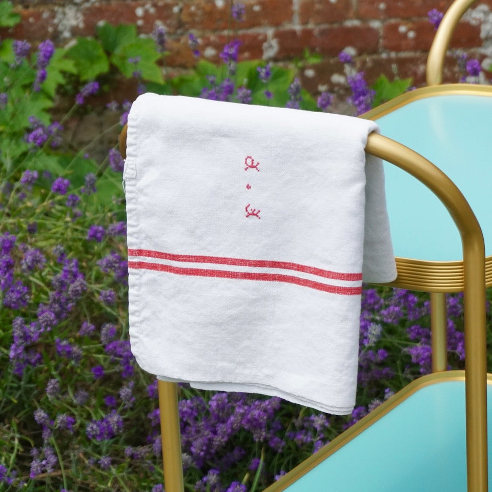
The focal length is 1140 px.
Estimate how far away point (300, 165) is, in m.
1.17
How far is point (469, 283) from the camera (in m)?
1.21
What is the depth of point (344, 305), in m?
1.18
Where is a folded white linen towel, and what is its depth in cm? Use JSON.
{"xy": [251, 247], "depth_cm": 121.4}
